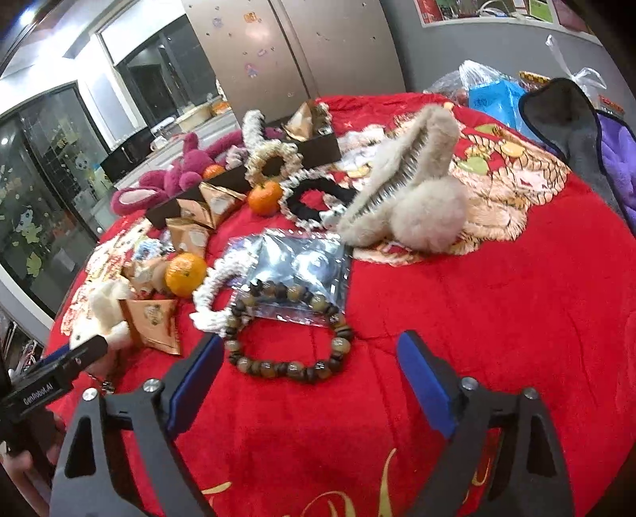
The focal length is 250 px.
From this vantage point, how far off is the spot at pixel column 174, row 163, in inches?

12.9 inches.

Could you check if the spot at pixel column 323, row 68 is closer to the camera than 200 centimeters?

Yes.

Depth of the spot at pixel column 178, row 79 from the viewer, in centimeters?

140.3 centimeters.

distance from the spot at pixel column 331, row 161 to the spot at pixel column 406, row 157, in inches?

6.1 inches.

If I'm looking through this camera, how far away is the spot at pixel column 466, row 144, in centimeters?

21.9 centimeters.

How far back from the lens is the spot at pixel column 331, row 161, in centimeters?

28.9 centimeters.

